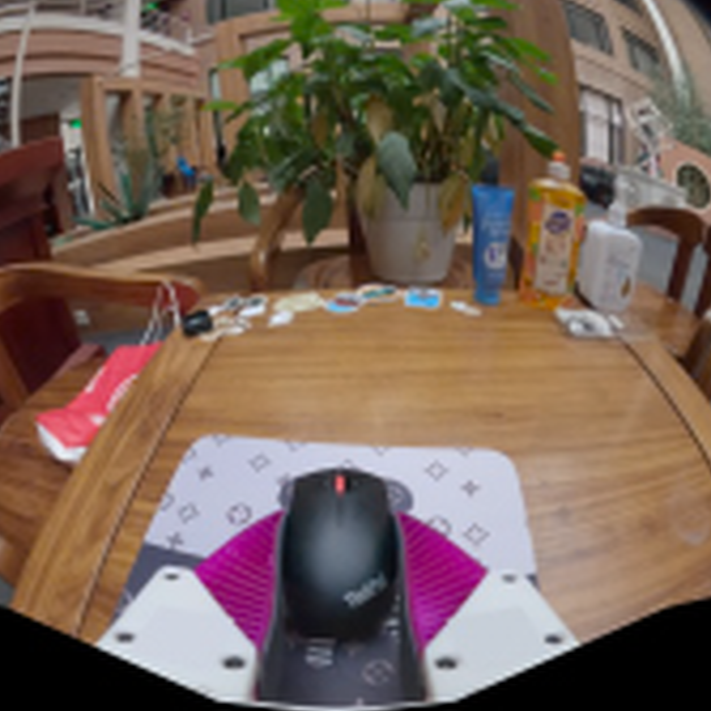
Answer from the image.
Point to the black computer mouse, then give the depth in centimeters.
x=338, y=551, 12.1 cm
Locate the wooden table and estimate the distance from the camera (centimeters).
x=585, y=436, 27.2 cm
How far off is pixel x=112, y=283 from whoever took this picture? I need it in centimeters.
65.2
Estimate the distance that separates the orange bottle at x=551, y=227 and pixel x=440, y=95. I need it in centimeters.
43.7
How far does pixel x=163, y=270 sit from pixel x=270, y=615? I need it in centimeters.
172.1
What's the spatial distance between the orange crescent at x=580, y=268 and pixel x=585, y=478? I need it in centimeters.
Not in frame
